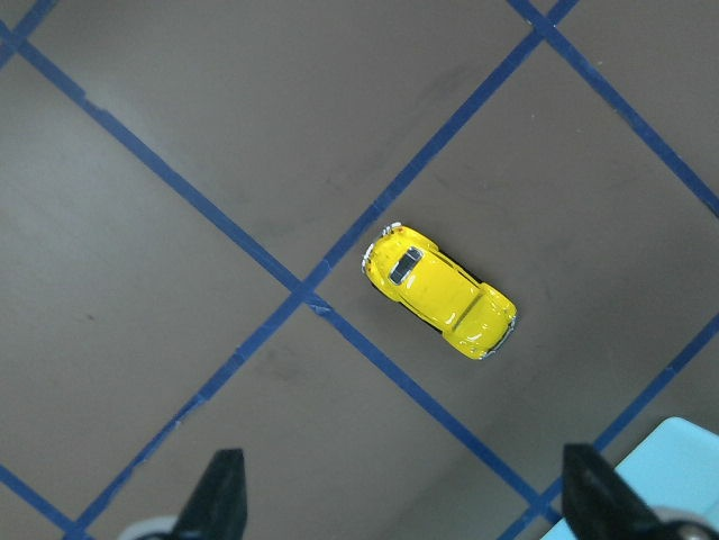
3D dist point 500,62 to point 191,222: 23.3 cm
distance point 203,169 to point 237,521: 25.9 cm
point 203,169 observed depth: 34.7 cm
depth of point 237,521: 13.6 cm
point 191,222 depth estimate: 35.1 cm
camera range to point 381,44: 34.1 cm
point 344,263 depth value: 36.0 cm
